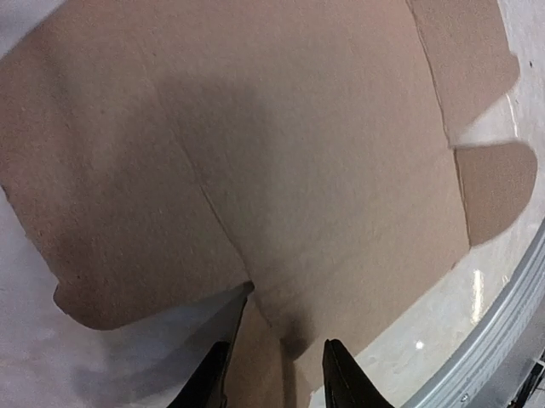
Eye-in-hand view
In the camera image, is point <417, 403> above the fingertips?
No.

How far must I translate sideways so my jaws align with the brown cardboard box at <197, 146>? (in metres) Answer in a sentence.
The left/right displacement of the brown cardboard box at <197, 146> relative to the tool tip is 0.022 m left.

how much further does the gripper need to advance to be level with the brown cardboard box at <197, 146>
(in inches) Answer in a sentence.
Measured along the approach axis, the fingertips are short of the brown cardboard box at <197, 146> by 0.6 in.

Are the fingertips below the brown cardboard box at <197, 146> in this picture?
Yes.

